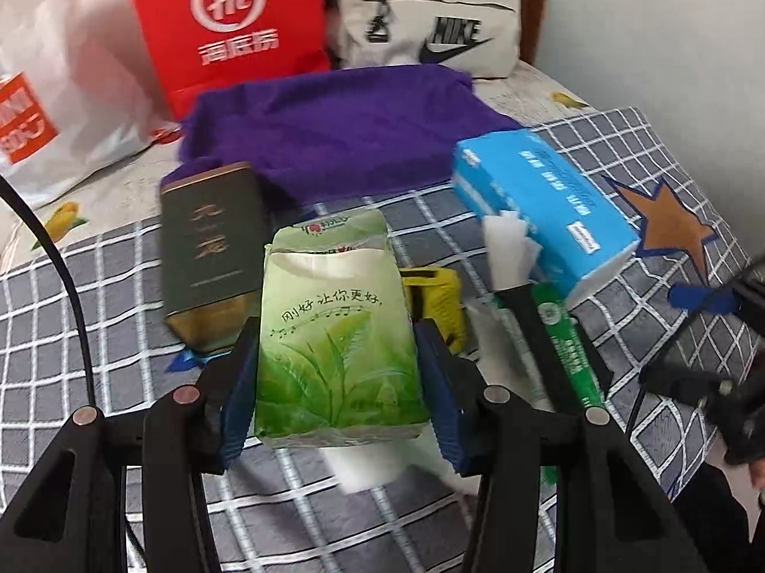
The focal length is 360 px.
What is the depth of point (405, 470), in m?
0.17
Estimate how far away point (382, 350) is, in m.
0.10
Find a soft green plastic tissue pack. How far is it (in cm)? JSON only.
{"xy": [341, 344], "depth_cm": 10.0}
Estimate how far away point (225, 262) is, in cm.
20.1
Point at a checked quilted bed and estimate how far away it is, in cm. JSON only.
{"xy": [57, 332], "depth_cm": 22.8}
